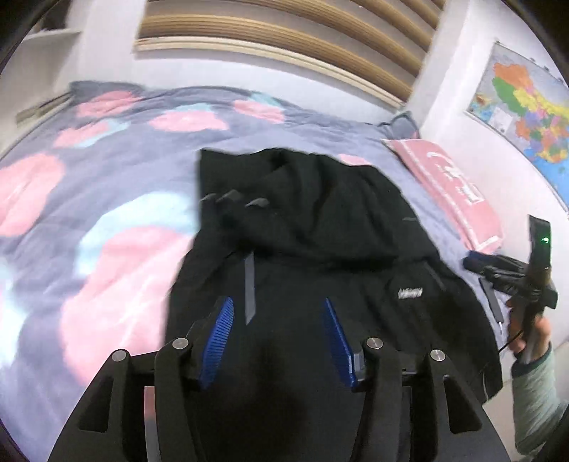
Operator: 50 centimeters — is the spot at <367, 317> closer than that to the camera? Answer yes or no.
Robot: Yes.
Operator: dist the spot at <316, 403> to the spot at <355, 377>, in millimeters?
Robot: 151 millimeters.
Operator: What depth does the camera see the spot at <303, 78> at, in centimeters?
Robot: 80.4 centimeters.
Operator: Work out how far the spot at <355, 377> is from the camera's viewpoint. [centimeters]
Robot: 6.3 centimeters.
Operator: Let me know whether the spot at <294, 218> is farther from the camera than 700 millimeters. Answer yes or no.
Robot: No.
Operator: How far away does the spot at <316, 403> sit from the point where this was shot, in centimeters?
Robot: 16.8 centimeters.
